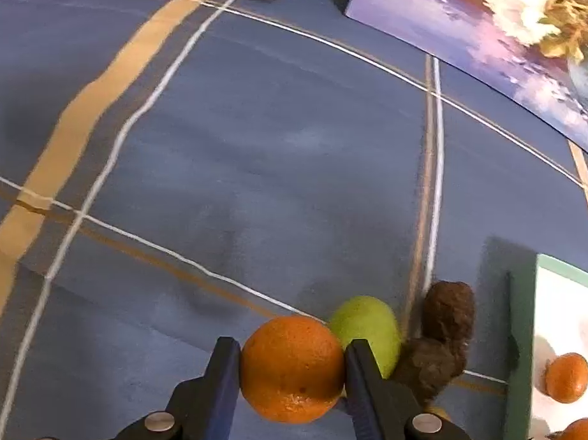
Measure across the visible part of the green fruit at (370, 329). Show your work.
Physical size ≈ 3.6 cm
Edges: (339, 307), (399, 351)
Size in pixels = sqrt((399 - 339)^2 + (351 - 307)^2) = 74 px
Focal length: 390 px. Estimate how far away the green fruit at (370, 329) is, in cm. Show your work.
Depth = focal length * physical size / size in pixels = 390 * 3.6 / 74 = 19.0 cm
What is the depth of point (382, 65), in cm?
30.7
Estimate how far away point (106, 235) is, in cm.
19.1
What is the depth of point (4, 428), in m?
0.14
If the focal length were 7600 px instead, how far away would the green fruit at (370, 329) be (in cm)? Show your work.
Depth = focal length * physical size / size in pixels = 7600 * 3.6 / 74 = 369.7 cm
